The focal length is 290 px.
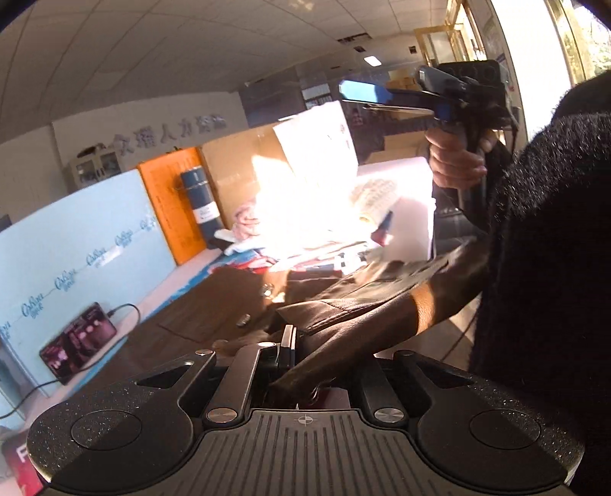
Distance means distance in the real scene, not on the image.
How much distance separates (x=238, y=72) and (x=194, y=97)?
1015mm

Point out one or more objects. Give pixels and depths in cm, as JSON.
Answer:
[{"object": "blue flask", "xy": [201, 202], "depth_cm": 66.9}, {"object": "phone", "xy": [76, 343], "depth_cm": 35.5}, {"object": "dark brown leather jacket", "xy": [244, 301], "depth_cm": 39.6}, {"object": "orange board", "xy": [172, 205], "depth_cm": 65.6}]

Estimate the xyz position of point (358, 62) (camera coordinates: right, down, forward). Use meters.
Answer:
(1.046, -4.025, 4.636)

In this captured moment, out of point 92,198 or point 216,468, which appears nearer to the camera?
point 216,468

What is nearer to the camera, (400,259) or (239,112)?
(400,259)

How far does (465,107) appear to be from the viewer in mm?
208

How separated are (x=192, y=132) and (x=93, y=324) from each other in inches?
203.62

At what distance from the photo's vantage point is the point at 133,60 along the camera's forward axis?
2221 millimetres

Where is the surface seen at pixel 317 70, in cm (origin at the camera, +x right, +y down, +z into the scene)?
(22.0, -387.9, 482.4)

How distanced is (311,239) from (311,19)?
150.50 inches

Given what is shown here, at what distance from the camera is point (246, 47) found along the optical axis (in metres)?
3.21

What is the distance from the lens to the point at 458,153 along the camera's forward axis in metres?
0.23

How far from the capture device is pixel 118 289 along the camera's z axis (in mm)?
482

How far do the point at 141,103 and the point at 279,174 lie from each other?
14.573ft

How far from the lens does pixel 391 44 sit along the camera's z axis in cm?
402.1

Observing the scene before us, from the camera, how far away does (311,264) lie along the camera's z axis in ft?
1.54

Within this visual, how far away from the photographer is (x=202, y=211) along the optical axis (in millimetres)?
676

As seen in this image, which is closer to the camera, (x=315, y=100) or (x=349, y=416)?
(x=349, y=416)
